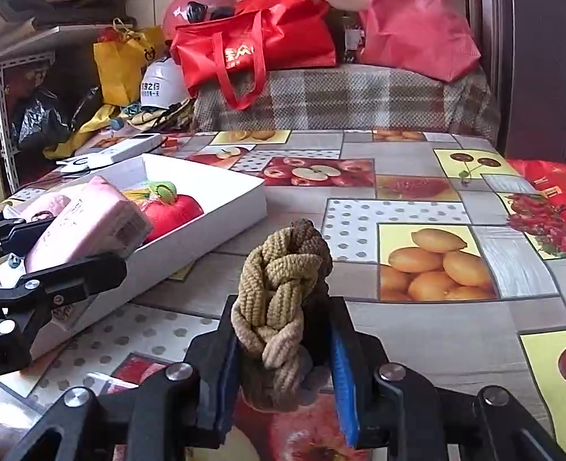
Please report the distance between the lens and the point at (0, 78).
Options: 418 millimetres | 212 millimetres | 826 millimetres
826 millimetres
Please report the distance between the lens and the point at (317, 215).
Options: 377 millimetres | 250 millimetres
377 millimetres
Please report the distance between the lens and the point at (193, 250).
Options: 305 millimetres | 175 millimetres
305 millimetres
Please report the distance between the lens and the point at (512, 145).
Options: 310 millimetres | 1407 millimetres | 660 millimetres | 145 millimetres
660 millimetres
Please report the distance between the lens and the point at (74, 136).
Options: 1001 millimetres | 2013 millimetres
1001 millimetres
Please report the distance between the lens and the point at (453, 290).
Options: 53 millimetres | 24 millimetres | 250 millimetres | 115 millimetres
250 millimetres
